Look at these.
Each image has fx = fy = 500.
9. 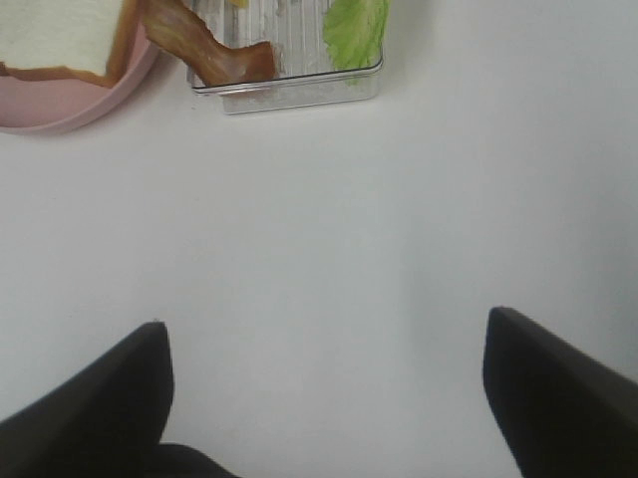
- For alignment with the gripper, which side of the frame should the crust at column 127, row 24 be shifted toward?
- right
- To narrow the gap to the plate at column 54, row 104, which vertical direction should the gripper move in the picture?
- up
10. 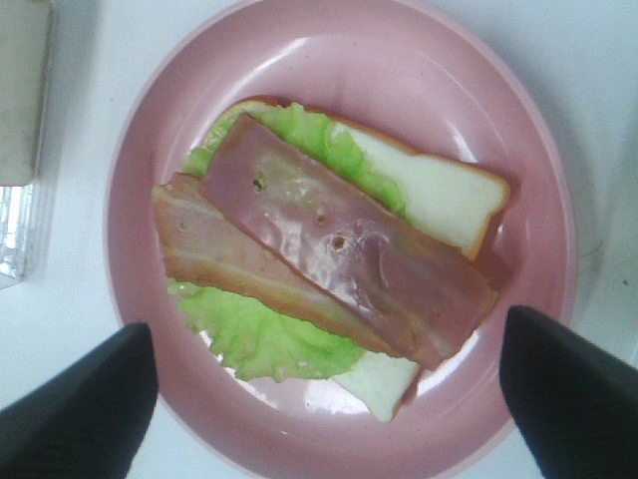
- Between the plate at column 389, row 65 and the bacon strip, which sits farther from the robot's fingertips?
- the plate
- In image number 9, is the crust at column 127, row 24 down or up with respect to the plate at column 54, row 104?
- up
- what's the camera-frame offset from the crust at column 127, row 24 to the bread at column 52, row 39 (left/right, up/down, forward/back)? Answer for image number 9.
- left by 5.4 cm; down by 1.4 cm; back by 0.6 cm
